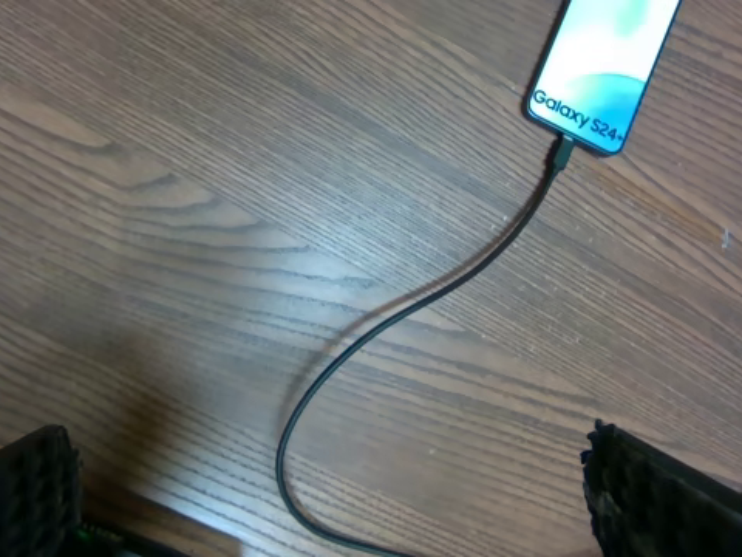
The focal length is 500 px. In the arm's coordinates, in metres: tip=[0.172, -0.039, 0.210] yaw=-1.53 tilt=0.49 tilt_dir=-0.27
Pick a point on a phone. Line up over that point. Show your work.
Phone: pixel (600, 61)
Where the gripper would land: (257, 336)
Gap right in the image ≈ 0.227 m
Gap up in the image ≈ 0.186 m
Image right, in the arm's axes = (cos(yaw), sin(yaw)) = (cos(-1.53), sin(-1.53)) = (0.041, -0.999)
Image up, in the arm's axes = (-sin(yaw), cos(yaw)) = (0.999, 0.041)
Move = gap right × image right + gap up × image up = 0.227 × (0.041, -0.999) + 0.186 × (0.999, 0.041) = (0.195, -0.219) m
Goal = tip + move = (0.172, -0.039) + (0.195, -0.219) = (0.367, -0.258) m
Distance to move = √(0.195² + (-0.219)²) = 0.293 m
Lined up to begin with (within 0.02 m)? 0.293 ≥ 0.02, so no
